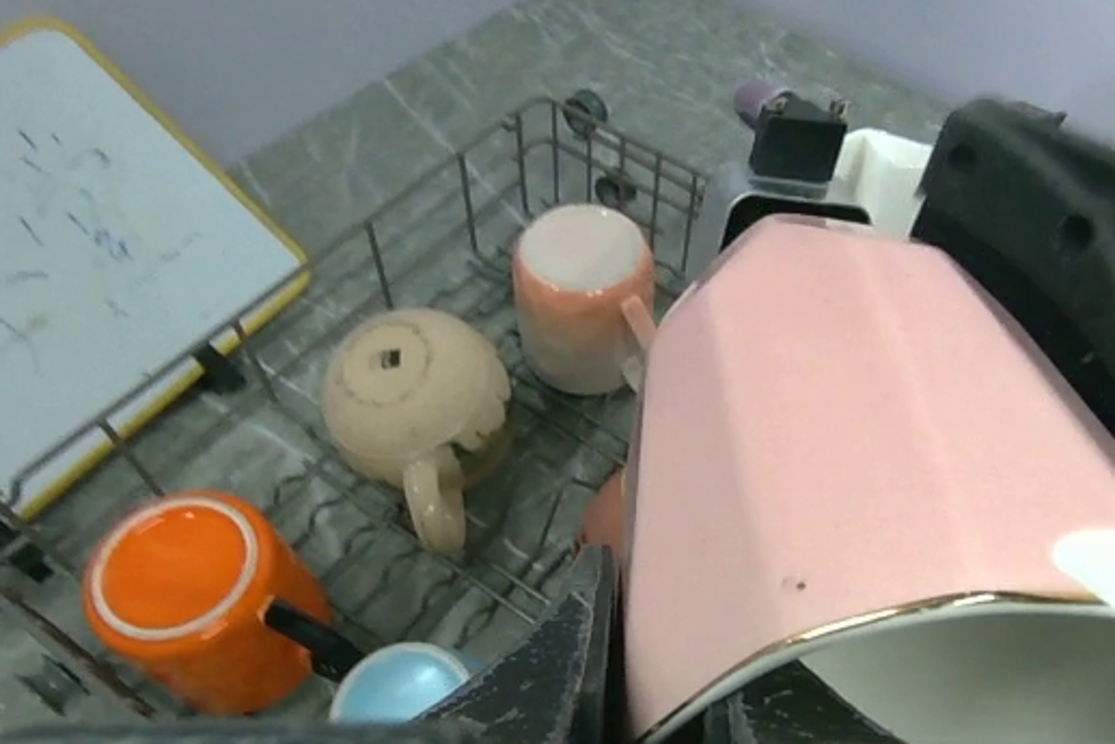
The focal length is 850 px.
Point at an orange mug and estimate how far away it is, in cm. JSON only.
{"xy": [199, 596], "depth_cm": 37.0}
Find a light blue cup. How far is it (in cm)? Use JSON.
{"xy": [400, 682], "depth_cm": 34.0}
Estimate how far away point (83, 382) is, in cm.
48.0
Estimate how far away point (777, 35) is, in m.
0.827
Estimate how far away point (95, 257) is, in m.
0.496
